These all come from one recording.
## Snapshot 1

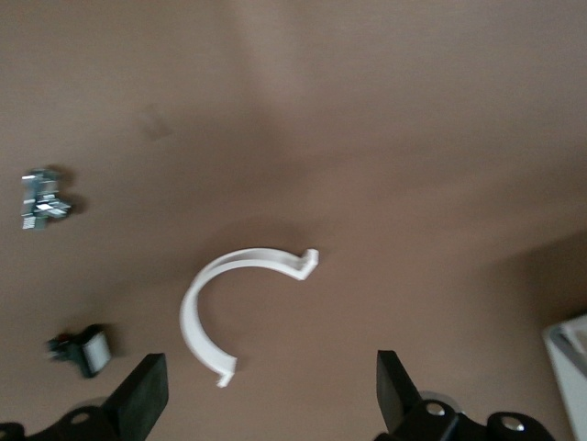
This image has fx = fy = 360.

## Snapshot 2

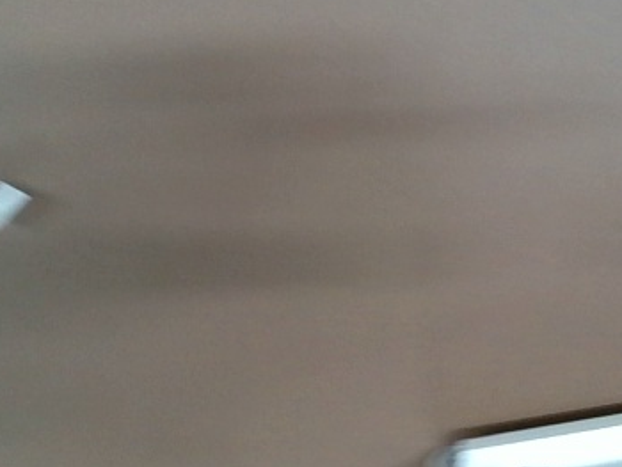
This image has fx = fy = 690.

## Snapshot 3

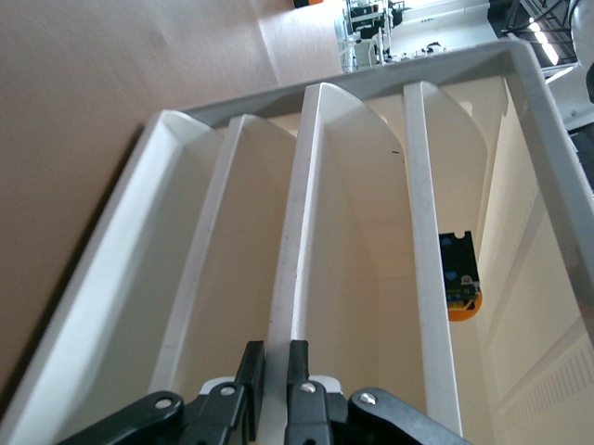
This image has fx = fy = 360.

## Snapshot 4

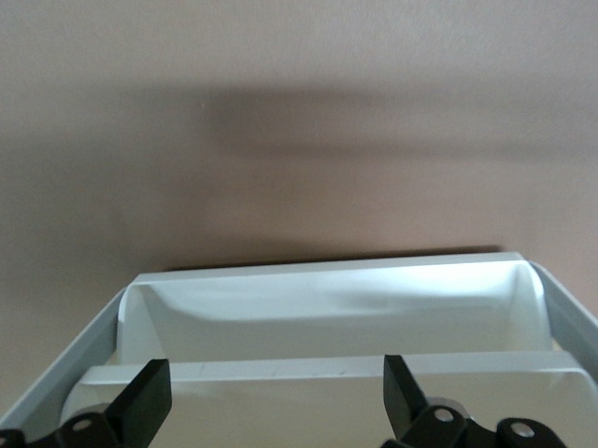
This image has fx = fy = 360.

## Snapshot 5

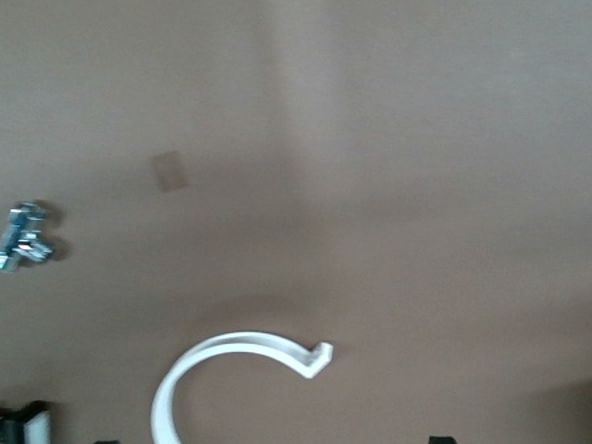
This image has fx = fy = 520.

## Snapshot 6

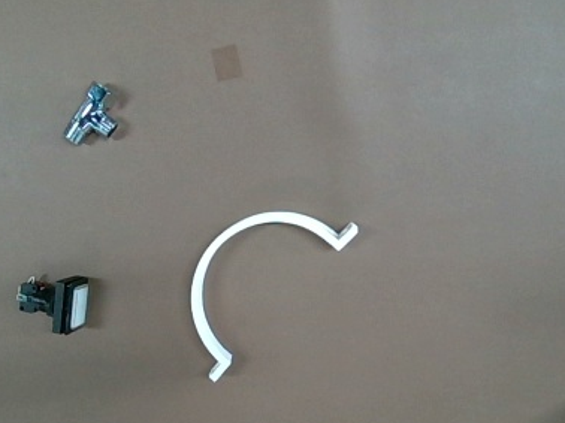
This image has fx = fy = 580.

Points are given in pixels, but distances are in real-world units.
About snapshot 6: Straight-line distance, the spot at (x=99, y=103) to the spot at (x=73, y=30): 73 millimetres.
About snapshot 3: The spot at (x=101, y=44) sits 264 millimetres from the camera.
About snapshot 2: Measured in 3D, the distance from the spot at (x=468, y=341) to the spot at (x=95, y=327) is 221 millimetres.
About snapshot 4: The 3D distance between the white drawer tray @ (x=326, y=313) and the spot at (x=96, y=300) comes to 181 millimetres.
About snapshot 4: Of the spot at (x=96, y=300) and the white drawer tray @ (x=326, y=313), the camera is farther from the spot at (x=96, y=300).
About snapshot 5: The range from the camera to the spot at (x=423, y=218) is 409 millimetres.
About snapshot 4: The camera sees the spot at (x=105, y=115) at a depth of 215 millimetres.
